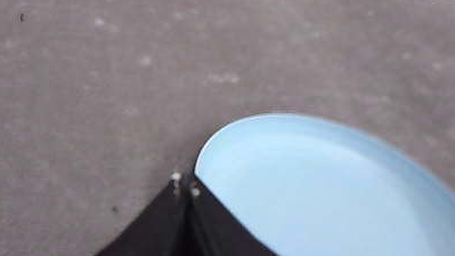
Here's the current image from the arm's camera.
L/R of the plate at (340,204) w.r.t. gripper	right
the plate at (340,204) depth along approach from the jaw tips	20 centimeters
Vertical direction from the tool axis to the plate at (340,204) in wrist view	down
